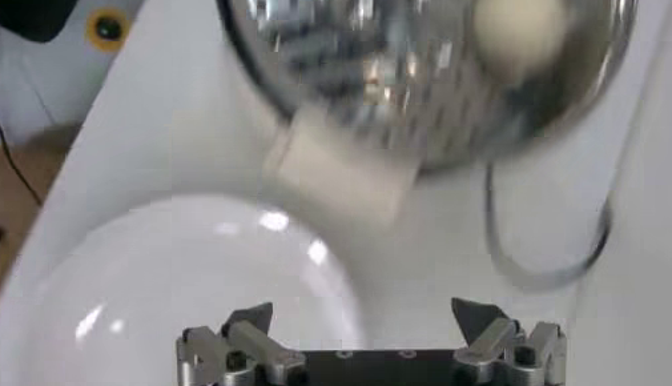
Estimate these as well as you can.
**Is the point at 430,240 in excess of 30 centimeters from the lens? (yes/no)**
yes

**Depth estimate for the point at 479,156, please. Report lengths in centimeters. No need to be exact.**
29

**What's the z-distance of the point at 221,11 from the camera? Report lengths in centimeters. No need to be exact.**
28

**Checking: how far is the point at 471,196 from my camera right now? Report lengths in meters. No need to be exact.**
0.51

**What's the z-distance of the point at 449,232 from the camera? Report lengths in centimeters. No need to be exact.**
50

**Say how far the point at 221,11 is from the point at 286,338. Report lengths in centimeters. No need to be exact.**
31

